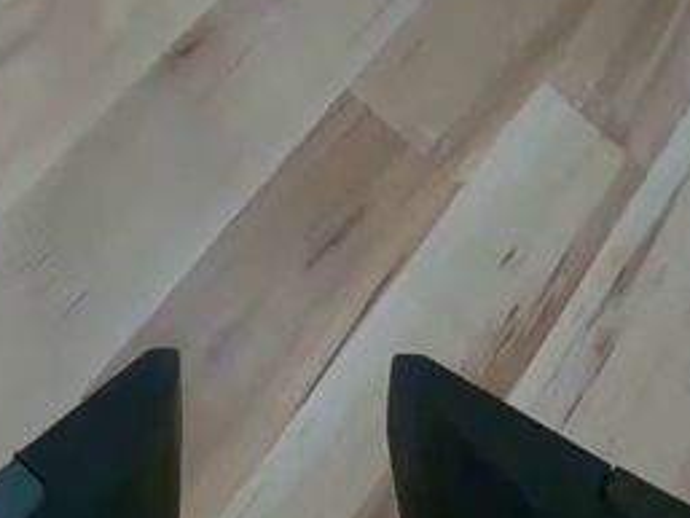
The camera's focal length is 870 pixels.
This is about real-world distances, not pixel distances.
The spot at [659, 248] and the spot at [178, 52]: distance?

6.1 inches

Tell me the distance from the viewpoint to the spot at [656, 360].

10.5 inches

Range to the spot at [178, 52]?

9.2 inches

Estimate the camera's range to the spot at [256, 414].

8.5 inches

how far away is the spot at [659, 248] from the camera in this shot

10.9 inches

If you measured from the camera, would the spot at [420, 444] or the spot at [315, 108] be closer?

the spot at [420, 444]

